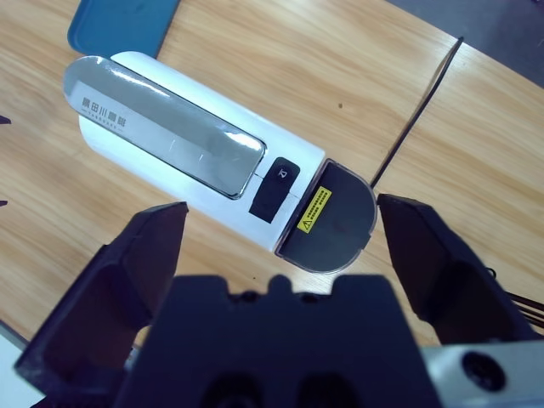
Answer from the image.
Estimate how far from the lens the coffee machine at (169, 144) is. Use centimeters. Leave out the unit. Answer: 19.2
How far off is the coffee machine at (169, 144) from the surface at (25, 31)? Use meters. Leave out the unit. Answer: 0.540
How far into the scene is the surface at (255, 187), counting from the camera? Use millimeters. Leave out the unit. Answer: 187
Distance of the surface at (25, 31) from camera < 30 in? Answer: Yes.
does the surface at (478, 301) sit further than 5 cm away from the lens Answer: Yes.
